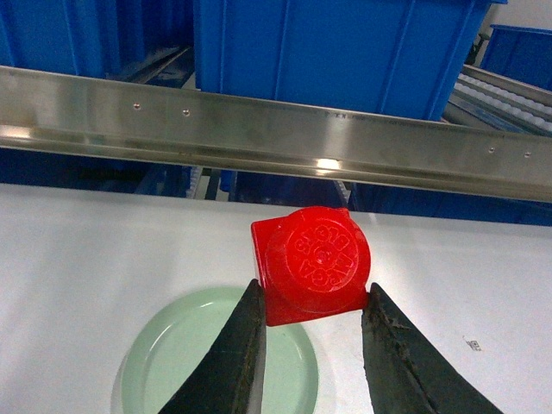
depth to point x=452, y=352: 0.405 metres
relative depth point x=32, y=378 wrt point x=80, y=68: -0.073 metres
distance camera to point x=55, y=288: 0.386 metres
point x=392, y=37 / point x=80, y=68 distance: 0.359 metres
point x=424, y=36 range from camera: 0.396 metres
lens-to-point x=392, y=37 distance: 0.394 metres
